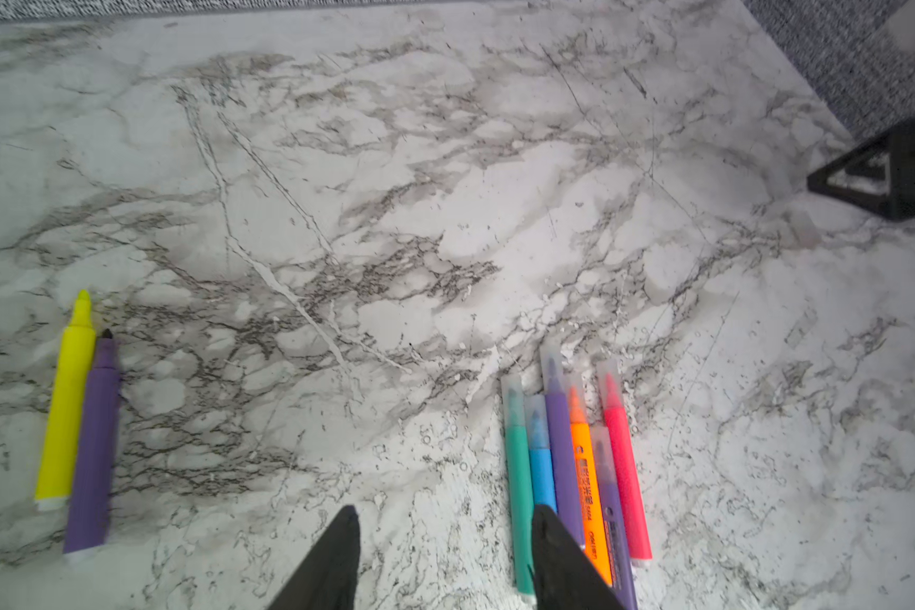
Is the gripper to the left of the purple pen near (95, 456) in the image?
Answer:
no
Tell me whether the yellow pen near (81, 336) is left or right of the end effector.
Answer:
left
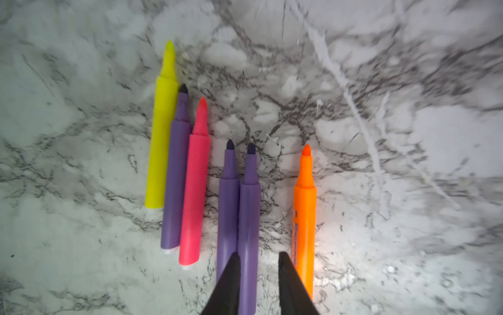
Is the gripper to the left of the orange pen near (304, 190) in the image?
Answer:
yes
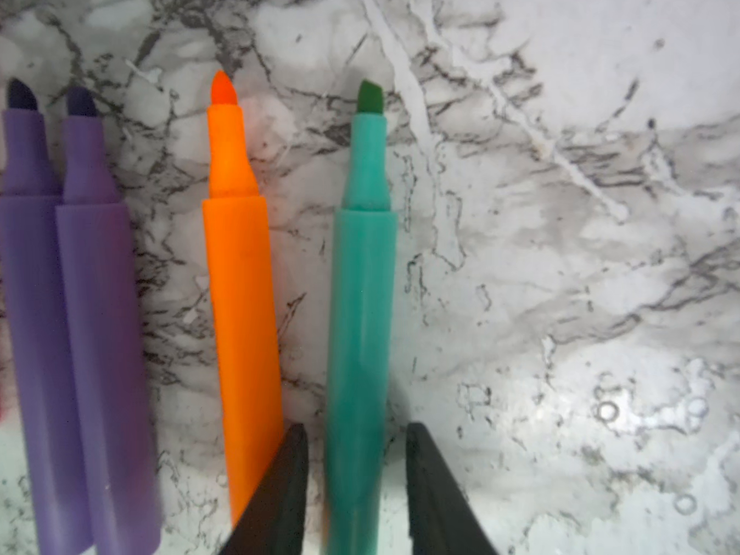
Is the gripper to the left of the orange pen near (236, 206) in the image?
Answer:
no
